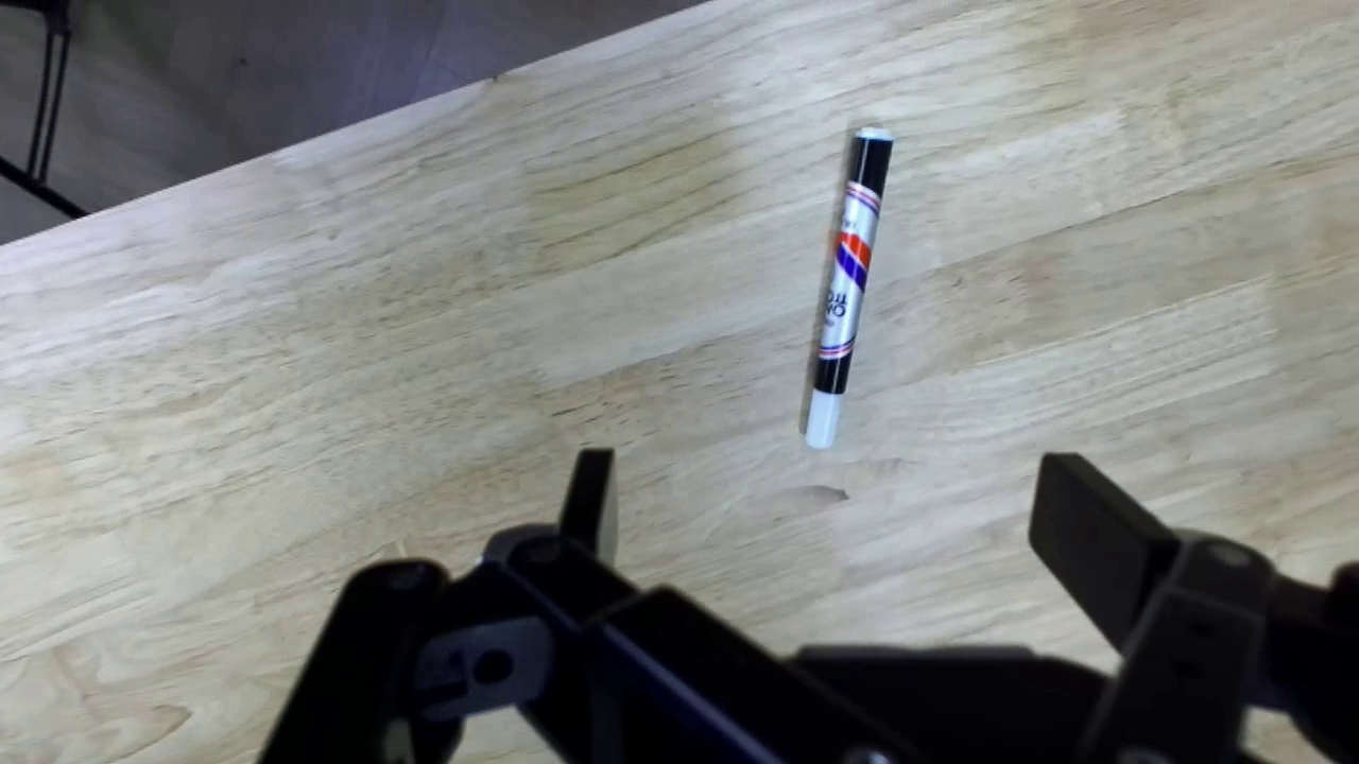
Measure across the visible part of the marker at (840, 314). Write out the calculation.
Real size ≈ 14.8 cm
Opposite edges: (815, 448), (875, 128)
Size in the image = √((875 − 815)² + (448 − 128)²) = 326 px
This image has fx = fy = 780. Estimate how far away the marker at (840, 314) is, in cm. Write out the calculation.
Depth = focal length × real size ÷ size in the image = 780 × 14.8 ÷ 326 = 35.4 cm
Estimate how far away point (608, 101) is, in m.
0.333
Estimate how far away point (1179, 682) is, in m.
0.082
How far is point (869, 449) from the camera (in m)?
0.389
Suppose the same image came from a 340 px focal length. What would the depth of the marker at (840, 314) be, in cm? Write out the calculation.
Depth = focal length × real size ÷ size in the image = 340 × 14.8 ÷ 326 = 15.4 cm
